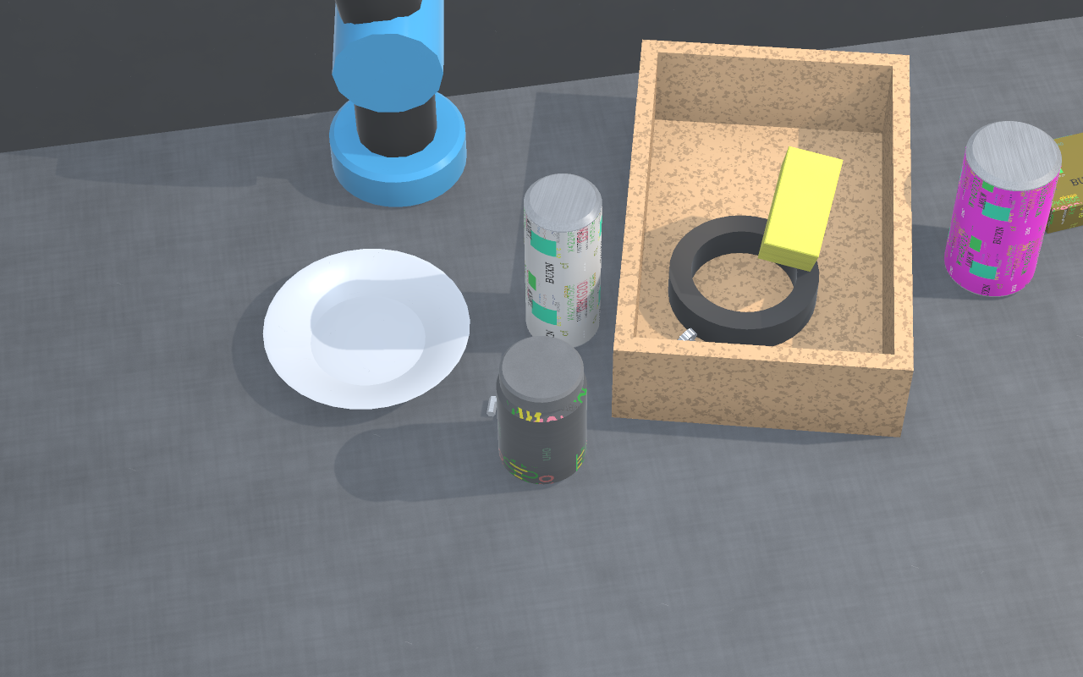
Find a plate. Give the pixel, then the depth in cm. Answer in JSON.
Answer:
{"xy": [366, 328], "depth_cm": 160.6}

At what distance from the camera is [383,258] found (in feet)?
5.348

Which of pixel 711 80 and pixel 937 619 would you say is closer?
pixel 937 619

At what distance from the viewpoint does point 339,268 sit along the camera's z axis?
1.627 meters

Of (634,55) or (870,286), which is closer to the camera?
(870,286)

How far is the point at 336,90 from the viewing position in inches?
86.35

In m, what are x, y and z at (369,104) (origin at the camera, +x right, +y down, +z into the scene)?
(-0.124, -0.168, 1.606)

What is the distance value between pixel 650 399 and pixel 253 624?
310 millimetres

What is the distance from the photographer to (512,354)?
147.2 cm

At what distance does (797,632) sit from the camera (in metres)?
1.449

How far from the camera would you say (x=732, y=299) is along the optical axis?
5.319 ft

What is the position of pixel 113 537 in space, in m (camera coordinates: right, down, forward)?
(-0.286, 0.133, 1.500)

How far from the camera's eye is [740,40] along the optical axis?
2.233 meters

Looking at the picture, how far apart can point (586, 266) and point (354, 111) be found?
251 millimetres

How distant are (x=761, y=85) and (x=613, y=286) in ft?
0.660

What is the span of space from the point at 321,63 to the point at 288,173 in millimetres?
477

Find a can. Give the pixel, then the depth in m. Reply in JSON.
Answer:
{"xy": [563, 258], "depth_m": 1.515}

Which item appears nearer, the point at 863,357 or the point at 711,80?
the point at 863,357

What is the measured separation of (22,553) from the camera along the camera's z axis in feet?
4.898
